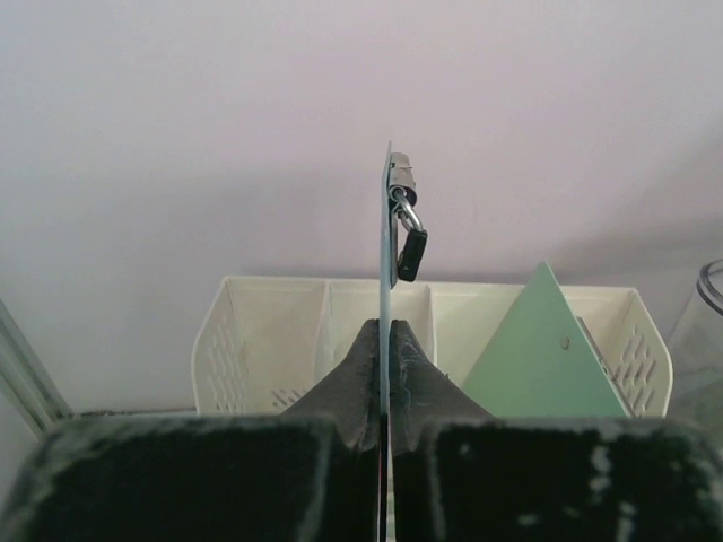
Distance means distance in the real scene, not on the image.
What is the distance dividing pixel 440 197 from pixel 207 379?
0.260 metres

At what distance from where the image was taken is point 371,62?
14.94 inches

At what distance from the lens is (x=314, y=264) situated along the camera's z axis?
1.652ft

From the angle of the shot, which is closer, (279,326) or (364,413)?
(364,413)

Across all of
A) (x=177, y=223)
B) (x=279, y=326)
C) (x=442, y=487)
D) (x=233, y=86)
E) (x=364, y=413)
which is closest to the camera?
(x=442, y=487)

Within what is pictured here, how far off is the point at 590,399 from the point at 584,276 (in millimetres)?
287

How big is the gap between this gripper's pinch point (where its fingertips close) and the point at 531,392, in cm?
23.7

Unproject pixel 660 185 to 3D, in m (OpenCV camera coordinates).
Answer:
(0.299, -0.086, 0.464)

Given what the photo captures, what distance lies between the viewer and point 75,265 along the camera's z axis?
48.9 centimetres

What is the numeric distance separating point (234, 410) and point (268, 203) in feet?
0.608

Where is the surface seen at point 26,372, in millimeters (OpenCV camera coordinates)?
(-365, 111, 553)

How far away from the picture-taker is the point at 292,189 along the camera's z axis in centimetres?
44.7

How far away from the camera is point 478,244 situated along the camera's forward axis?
0.498 m

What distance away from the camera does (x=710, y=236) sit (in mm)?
508

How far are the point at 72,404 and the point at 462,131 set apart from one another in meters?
0.564

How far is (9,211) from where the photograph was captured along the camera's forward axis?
44.8 centimetres

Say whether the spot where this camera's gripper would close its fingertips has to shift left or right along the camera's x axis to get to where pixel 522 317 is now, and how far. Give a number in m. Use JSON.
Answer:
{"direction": "right", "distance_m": 0.116}

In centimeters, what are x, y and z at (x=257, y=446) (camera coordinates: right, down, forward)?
(-0.7, 1.2, 3.4)

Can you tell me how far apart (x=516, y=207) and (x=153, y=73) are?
1.106 feet

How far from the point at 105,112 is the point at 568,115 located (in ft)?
1.260

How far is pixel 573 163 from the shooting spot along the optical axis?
444mm

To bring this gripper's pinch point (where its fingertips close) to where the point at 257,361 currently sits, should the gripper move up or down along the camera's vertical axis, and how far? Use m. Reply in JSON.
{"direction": "down", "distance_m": 0.062}

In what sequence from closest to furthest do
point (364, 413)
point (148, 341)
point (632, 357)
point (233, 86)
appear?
point (364, 413)
point (632, 357)
point (233, 86)
point (148, 341)

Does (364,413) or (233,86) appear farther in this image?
(233,86)

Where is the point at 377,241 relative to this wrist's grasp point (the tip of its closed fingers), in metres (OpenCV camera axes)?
(0.008, -0.048, 0.339)

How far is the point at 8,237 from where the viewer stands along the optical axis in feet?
1.525

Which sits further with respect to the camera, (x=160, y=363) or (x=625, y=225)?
(x=160, y=363)
